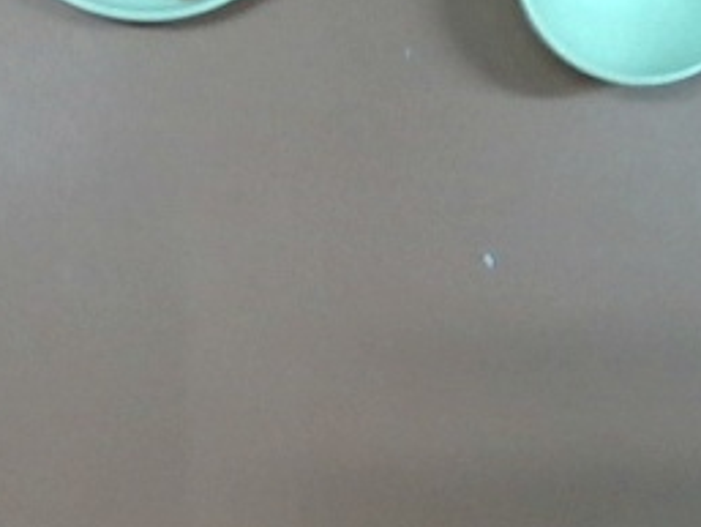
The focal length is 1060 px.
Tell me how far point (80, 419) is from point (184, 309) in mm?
89

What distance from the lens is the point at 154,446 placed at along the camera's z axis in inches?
23.85

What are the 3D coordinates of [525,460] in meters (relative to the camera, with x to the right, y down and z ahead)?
(0.100, 0.116, 0.635)

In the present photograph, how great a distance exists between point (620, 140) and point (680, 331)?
116mm

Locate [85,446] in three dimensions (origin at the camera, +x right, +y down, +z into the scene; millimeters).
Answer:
(-155, 107, 600)

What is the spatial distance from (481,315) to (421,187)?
0.082m

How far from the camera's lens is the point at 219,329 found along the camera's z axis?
60.8 centimetres

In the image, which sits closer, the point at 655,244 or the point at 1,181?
the point at 1,181

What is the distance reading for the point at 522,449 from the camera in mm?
634

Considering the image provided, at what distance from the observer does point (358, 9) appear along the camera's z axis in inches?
23.99

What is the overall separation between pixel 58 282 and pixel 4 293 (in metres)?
0.032

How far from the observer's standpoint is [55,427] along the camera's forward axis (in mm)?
598

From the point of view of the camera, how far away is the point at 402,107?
615 mm

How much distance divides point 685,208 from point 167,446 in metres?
0.327

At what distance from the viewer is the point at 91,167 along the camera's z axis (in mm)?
594

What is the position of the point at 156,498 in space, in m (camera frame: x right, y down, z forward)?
(-0.114, 0.138, 0.607)

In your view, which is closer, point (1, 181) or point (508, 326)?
point (1, 181)

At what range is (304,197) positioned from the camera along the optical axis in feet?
2.003

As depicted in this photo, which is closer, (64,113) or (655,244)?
(64,113)

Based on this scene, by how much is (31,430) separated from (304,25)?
27.9 centimetres

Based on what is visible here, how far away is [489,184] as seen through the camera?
624 mm
